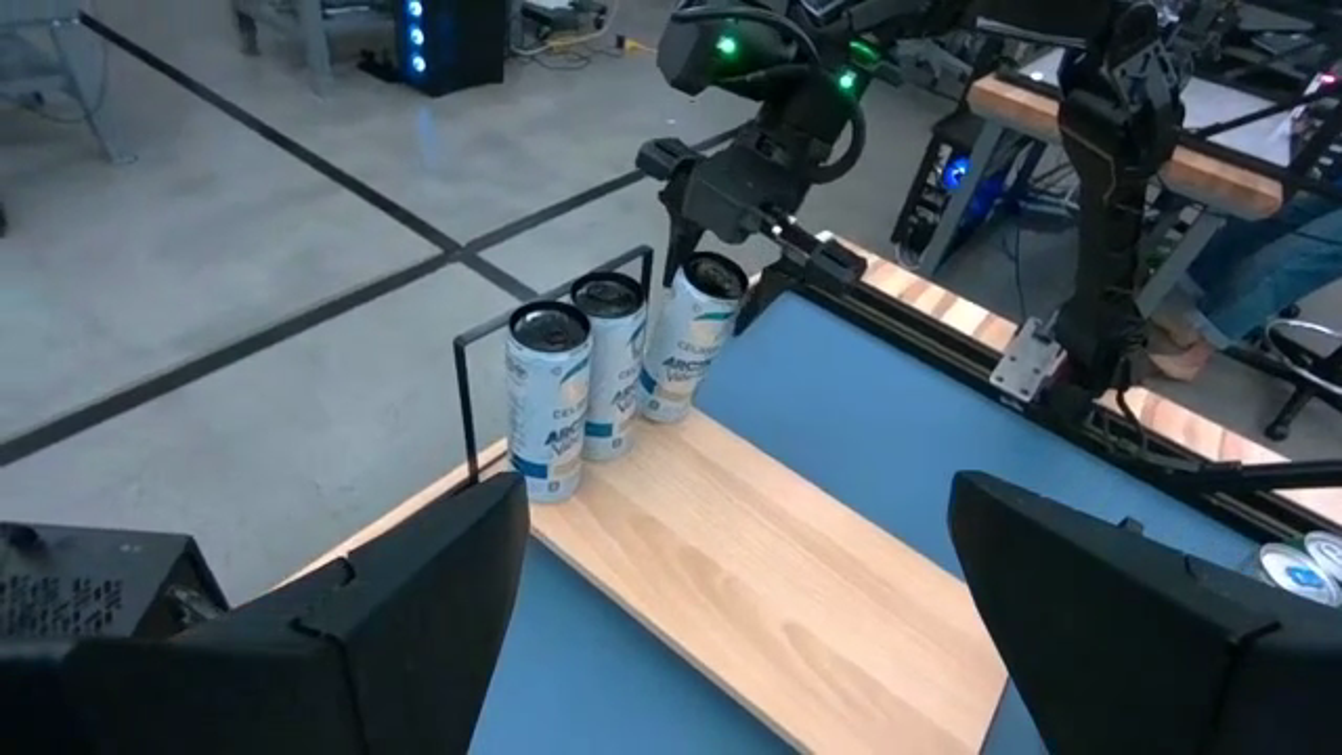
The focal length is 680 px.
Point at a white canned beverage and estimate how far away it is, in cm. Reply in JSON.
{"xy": [548, 349], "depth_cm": 44.0}
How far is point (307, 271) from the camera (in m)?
1.966
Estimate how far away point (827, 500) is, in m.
0.591
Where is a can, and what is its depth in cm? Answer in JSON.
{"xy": [609, 292], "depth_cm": 49.7}
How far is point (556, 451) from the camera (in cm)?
49.3
